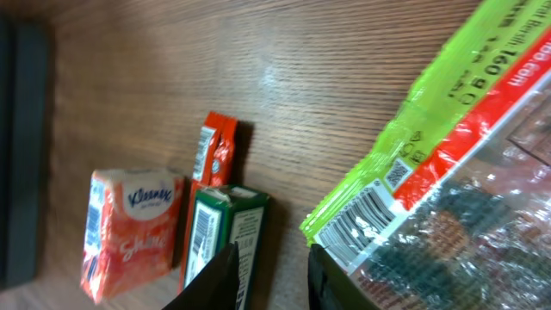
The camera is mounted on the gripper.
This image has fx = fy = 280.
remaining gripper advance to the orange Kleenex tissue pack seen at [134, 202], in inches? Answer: Approximately 2.4 inches.
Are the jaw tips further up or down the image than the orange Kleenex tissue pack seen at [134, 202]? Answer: Down.
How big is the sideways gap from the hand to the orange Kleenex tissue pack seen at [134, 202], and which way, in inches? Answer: 3.1 inches left.
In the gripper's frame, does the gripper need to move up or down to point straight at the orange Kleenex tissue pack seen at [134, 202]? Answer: Down.
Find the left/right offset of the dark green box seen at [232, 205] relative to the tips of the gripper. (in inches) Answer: 0.7 inches left.
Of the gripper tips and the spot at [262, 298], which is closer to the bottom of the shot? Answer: The spot at [262, 298].
